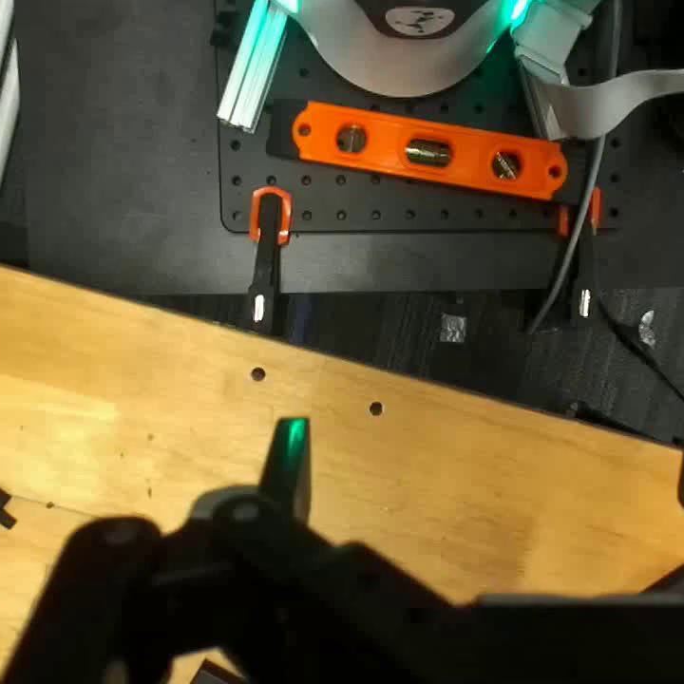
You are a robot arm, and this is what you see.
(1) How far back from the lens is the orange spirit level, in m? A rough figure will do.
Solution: 0.50
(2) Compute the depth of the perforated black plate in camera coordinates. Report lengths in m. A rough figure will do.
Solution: 0.52
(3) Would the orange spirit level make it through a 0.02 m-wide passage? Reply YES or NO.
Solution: NO
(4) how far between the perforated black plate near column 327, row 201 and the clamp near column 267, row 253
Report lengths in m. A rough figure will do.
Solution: 0.06
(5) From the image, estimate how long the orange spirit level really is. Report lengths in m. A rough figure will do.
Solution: 0.23
